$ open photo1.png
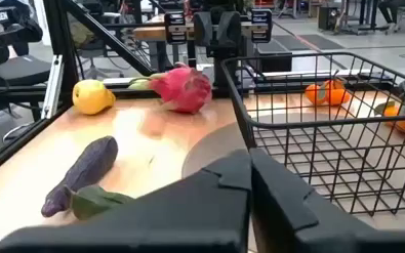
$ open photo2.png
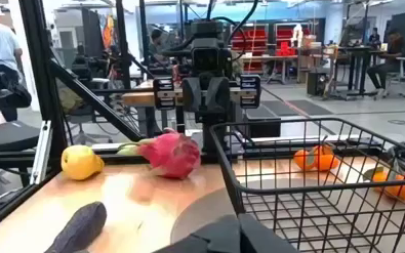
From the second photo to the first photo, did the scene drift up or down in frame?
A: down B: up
B
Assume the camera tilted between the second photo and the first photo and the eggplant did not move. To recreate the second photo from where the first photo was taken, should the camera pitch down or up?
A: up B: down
A
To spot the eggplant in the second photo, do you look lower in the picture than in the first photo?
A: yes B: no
A
